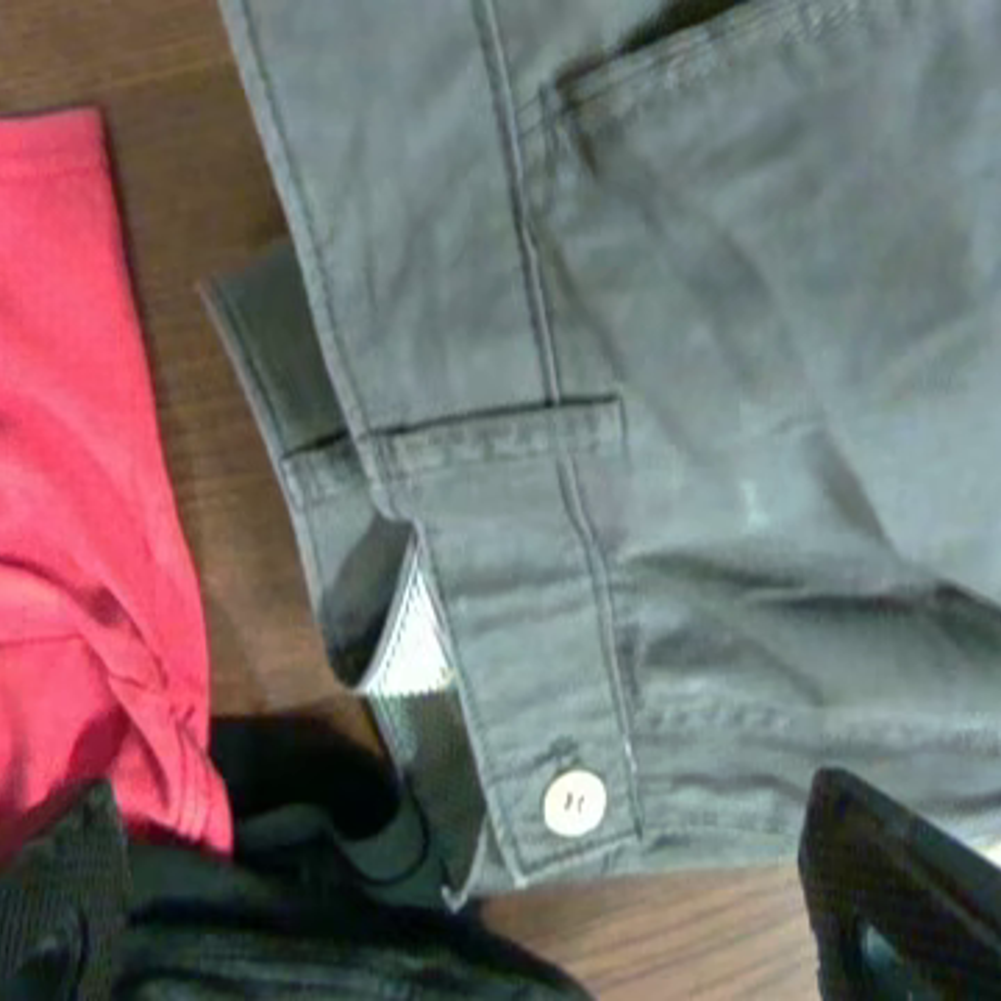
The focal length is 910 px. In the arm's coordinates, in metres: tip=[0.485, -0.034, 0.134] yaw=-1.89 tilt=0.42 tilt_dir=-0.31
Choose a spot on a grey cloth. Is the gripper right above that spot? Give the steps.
Grey cloth: pixel (963, 582)
Spot straight below the gripper: (467, 634)
Error right in the picture ≈ 0.120 m
Error up in the picture ≈ 0.011 m
Picture right, in the arm's axes = (cos(yaw), sin(yaw)) = (cos(-1.89), sin(-1.89)) = (-0.314, -0.949)
Picture up, in the arm's axes = (-sin(yaw), cos(yaw)) = (0.949, -0.314)
Move = error right × picture right + error up × picture up = 0.120 × (-0.314, -0.949) + 0.011 × (0.949, -0.314) = (-0.027, -0.117) m
New position = tip + move = (0.485, -0.034) + (-0.027, -0.117) = (0.458, -0.151) m
Distance to move = √((-0.027)² + (-0.117)²) = 0.120 m
Lined up (within 0.02 m)? 0.120 ≥ 0.02, so no
